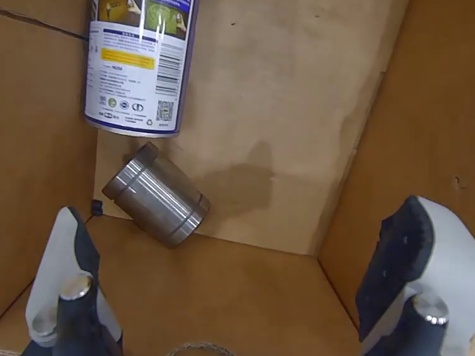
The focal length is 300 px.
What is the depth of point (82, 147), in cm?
21.6
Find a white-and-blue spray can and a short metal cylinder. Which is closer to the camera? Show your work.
White-and-blue spray can: at (140, 11), depth: about 16.0 cm
Short metal cylinder: at (157, 203), depth: about 21.7 cm
Comparison: 16.0 < 21.7
Closer: white-and-blue spray can
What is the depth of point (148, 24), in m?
0.163
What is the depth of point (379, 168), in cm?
22.5
